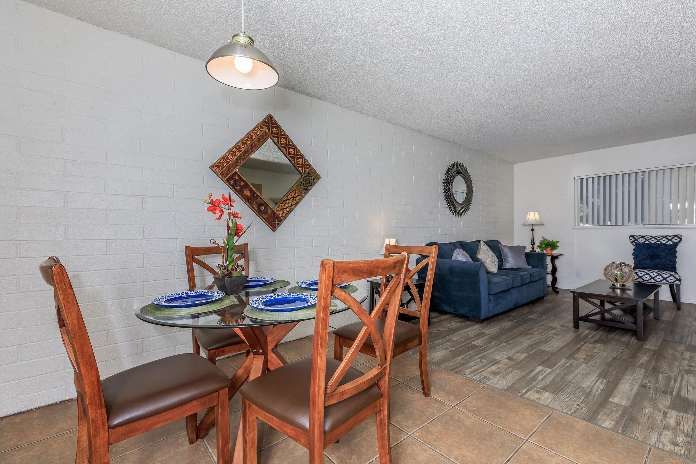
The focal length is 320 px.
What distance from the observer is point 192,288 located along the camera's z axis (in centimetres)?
218

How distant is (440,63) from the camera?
2678 millimetres

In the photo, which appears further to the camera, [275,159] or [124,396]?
[275,159]

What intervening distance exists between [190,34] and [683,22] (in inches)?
133

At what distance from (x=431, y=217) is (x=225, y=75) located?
3570mm

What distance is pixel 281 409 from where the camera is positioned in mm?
1150

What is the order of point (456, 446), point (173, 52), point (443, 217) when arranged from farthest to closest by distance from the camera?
point (443, 217)
point (173, 52)
point (456, 446)

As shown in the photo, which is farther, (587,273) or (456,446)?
(587,273)

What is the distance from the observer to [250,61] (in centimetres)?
175

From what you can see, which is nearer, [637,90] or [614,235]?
[637,90]

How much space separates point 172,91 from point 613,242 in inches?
258

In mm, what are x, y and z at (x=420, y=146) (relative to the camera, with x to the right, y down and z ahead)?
(1035, -1217, 4590)

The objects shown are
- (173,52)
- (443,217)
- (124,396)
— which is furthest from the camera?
(443,217)

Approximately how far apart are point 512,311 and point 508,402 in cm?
248

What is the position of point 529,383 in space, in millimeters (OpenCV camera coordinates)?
(1276, 1064, 2250)

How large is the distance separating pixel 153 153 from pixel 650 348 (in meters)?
4.49

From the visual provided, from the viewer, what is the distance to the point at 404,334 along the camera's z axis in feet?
6.46

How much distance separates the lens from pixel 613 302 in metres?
3.34

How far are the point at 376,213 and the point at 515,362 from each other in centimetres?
213

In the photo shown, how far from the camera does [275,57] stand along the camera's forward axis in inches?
102

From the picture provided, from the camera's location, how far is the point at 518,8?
202 centimetres

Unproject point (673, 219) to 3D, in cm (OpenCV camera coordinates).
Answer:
(490, -19, 483)

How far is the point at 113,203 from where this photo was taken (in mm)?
2240
